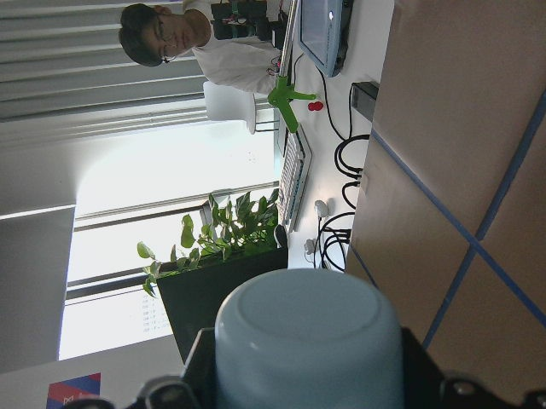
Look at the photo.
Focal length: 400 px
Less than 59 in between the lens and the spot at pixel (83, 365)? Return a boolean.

false

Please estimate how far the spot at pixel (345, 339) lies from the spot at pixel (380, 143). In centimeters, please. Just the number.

49.2

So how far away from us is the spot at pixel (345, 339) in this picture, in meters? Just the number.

0.109

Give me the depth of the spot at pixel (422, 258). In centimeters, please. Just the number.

51.4

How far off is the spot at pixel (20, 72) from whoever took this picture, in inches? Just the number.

117.3

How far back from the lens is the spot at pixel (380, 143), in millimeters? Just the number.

567

